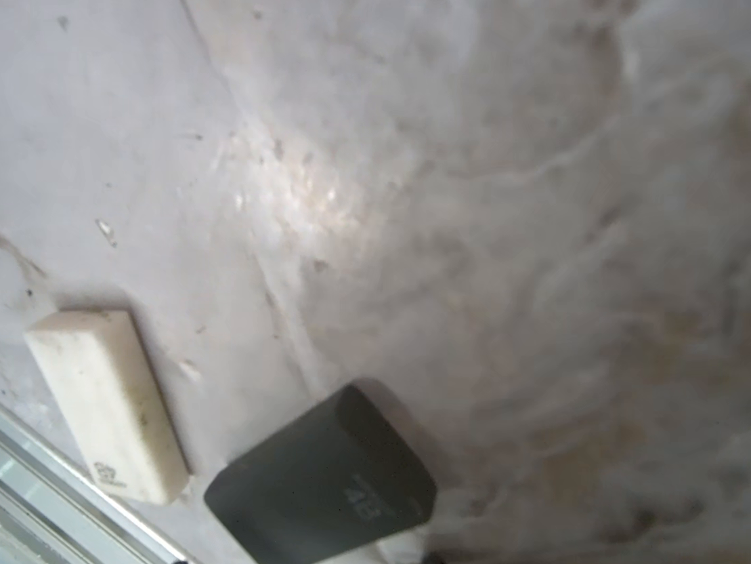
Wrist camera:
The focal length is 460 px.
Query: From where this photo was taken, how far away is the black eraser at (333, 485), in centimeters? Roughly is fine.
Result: 8 centimeters.
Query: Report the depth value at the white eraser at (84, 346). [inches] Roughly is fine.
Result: I'd say 4 inches.
